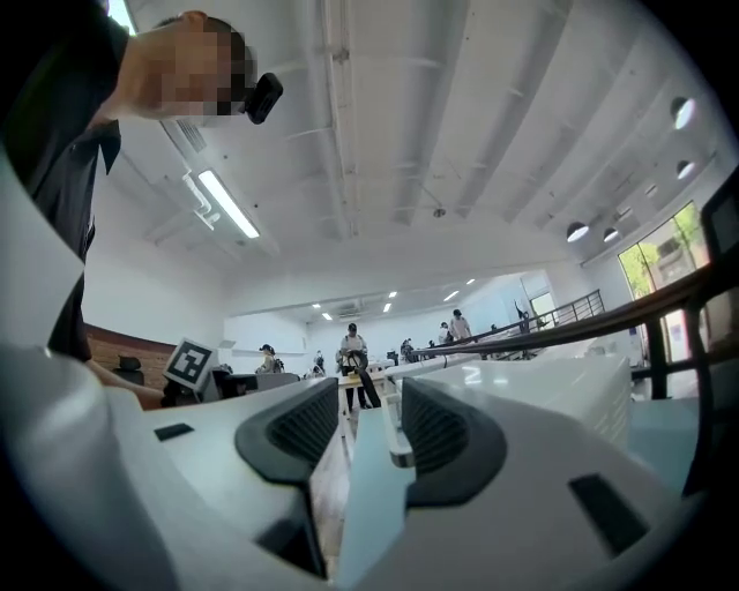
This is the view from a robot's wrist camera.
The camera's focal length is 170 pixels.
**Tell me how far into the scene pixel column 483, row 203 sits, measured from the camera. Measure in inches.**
128.3 in or so.

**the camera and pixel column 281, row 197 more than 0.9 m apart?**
yep

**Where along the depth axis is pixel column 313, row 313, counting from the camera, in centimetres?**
Around 483.0 cm.

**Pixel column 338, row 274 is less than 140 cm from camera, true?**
nope

